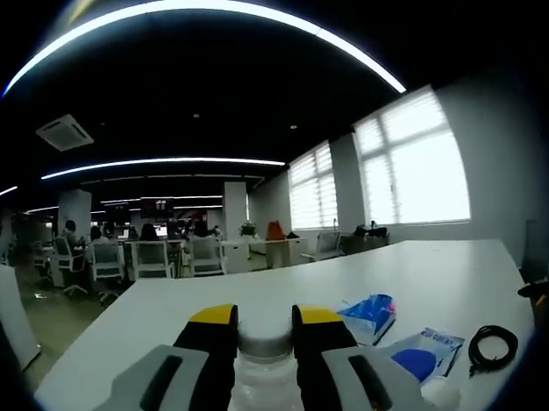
Q: How far is it from the blue packet located at 371,315 over to the spot at pixel 177,312 in metres?
A: ~0.51m
Q: Guess how far the spot at pixel 265,201 is from the lens. Give it in metres.
A: ~5.27m
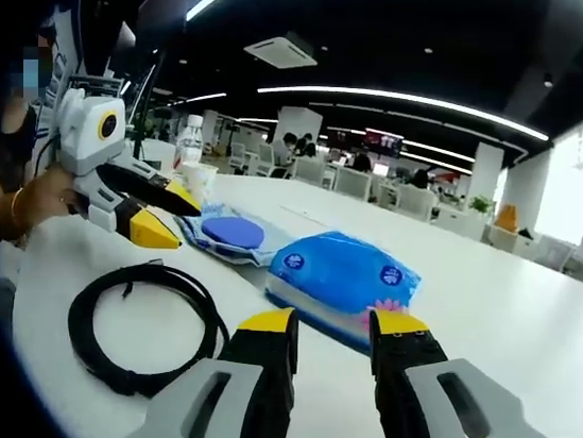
Q: How far is it from the blue circle located at 229,234 over to the paper cup located at 199,178 in metres?
A: ~0.15m
Q: Guess how far the blue circle located at 229,234 is from the lens. Give it in metres.
A: ~0.30m
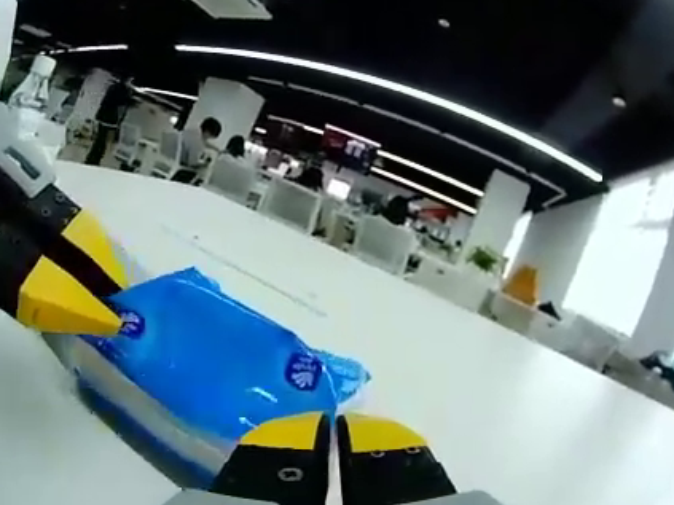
Q: How far is it from the spot at pixel 515,204 over to the blue plastic pack located at 209,354 in metres?
A: ~5.46m
Q: Guess how far the spot at pixel 249,97 is from the lens. Give it in metres.
A: ~4.56m
